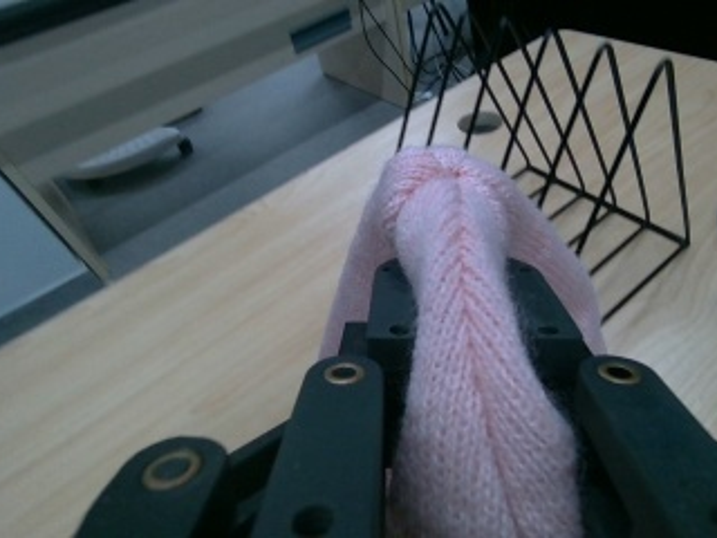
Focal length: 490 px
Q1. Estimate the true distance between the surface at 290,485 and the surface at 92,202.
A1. About 193.9 centimeters.

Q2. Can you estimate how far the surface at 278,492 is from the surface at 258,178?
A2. About 165.0 centimeters.

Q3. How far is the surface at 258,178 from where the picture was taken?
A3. About 164.0 centimeters.

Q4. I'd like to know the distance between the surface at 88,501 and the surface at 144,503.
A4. About 32.4 centimeters.

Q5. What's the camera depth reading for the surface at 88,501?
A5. About 31.9 centimeters.

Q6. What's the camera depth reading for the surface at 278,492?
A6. About 5.3 centimeters.

